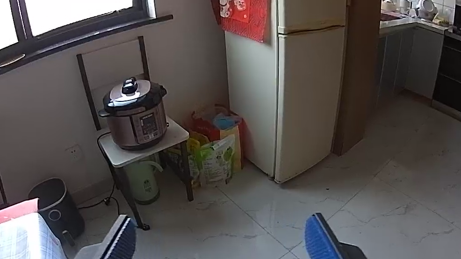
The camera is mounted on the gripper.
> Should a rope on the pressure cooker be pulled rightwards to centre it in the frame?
yes
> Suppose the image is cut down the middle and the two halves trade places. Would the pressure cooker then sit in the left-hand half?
no
